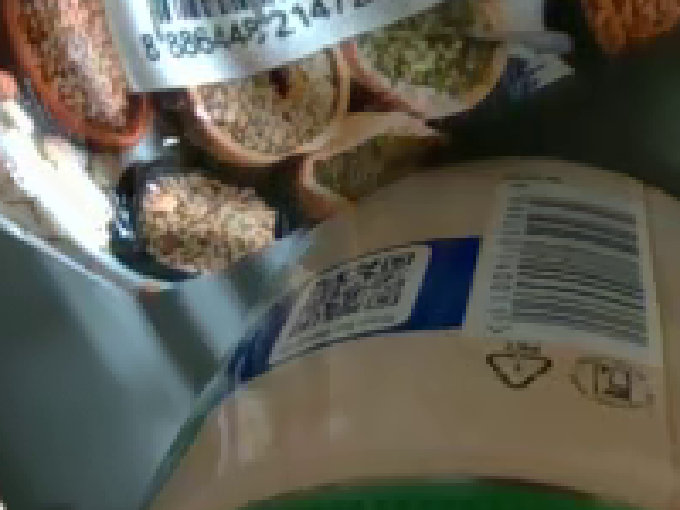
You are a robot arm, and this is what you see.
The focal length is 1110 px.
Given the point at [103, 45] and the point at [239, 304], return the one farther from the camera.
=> point at [239, 304]
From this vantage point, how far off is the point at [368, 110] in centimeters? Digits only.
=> 10.3
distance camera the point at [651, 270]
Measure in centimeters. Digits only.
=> 9.5
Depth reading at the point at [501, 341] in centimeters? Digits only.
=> 8.2
